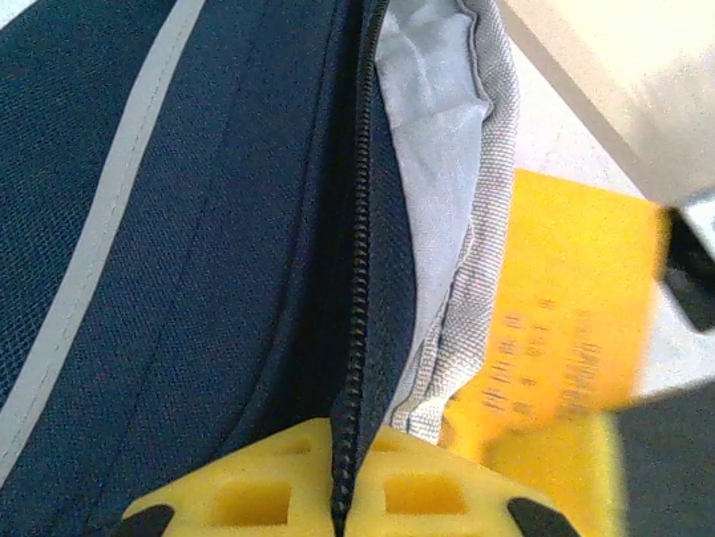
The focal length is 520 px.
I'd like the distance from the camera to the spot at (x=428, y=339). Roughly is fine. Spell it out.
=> one hundred one millimetres
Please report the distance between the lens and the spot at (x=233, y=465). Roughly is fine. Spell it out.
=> seventy-four millimetres
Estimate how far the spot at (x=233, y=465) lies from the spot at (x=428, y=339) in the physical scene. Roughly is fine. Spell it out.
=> forty-four millimetres
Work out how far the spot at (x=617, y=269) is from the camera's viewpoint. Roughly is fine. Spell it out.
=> one hundred seventy millimetres
